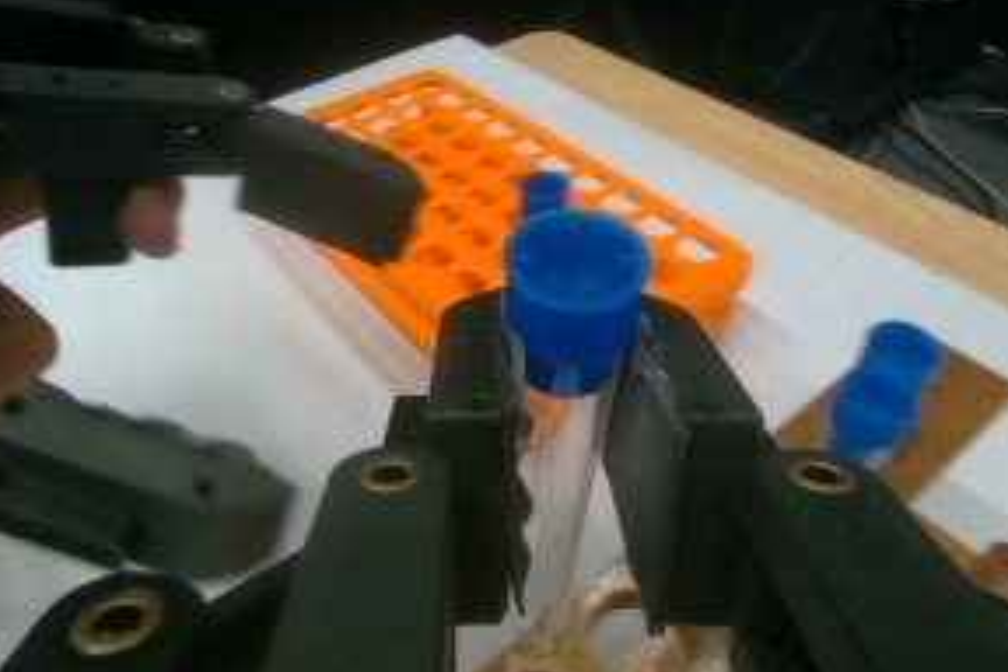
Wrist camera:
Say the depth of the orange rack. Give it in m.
0.399 metres

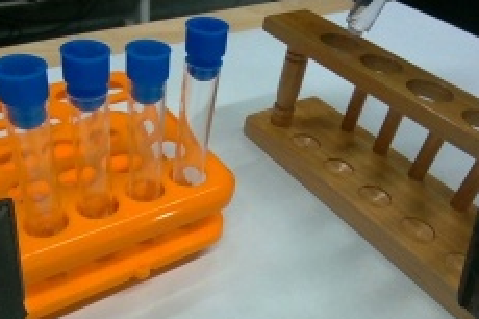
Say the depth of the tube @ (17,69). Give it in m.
0.140 metres

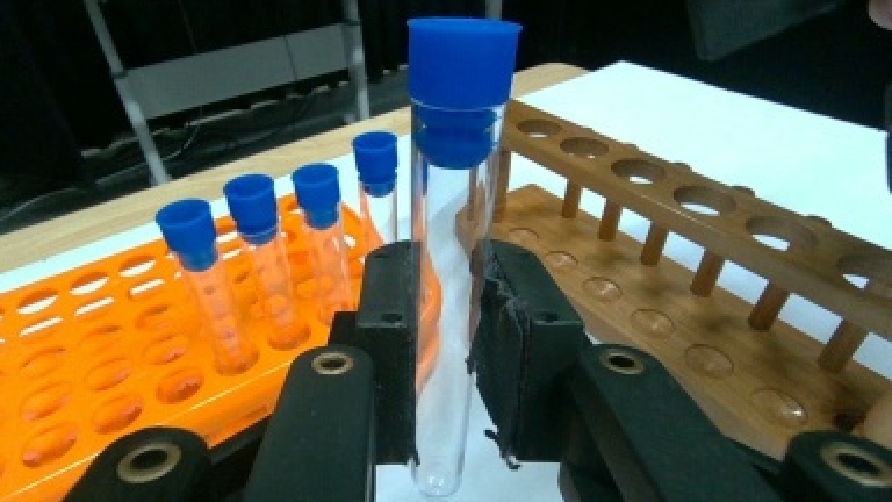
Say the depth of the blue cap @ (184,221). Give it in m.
0.152 metres

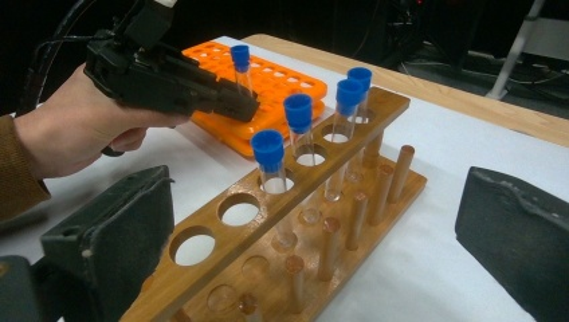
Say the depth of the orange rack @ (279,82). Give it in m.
0.348 metres

